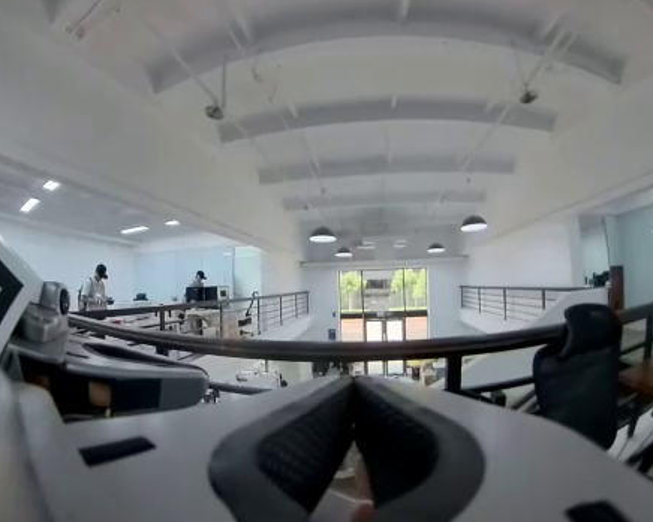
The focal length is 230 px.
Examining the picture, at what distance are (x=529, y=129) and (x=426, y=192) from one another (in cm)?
289.3

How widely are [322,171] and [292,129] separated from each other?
1468mm

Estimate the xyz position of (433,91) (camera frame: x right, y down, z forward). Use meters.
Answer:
(1.409, -2.363, 2.465)

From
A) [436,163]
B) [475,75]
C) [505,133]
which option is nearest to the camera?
[475,75]

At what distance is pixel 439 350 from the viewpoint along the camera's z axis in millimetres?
757

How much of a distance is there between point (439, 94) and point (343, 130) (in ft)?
5.315

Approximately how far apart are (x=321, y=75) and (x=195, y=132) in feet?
6.666

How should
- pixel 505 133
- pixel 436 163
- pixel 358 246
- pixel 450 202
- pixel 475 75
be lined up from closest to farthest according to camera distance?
pixel 475 75
pixel 505 133
pixel 436 163
pixel 450 202
pixel 358 246

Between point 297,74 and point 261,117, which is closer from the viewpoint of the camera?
point 297,74

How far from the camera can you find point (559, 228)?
9.157 feet

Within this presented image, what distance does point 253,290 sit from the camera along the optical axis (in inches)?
216.54

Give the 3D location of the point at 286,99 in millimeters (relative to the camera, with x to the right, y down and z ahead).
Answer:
(-611, -2271, 2807)

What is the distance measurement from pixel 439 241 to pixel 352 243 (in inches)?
107.40

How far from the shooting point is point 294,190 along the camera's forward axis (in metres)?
5.366

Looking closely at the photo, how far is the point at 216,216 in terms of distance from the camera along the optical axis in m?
3.614

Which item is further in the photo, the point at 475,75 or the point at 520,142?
the point at 520,142

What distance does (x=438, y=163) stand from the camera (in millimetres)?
4097

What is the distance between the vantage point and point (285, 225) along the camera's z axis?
629.6 centimetres

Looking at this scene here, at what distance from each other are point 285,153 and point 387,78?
2.393 metres

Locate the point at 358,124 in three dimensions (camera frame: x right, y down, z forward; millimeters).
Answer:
(471, -2190, 3274)

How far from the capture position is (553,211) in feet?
9.088

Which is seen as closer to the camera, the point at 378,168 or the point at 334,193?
the point at 378,168

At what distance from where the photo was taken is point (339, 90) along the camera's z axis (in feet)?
8.654
